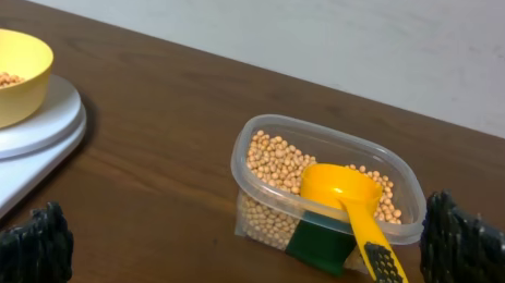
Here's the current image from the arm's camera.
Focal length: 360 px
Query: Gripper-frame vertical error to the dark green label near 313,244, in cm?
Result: down by 13.9 cm
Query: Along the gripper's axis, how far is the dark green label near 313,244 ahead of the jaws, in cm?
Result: 13.9 cm
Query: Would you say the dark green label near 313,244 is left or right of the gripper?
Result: right
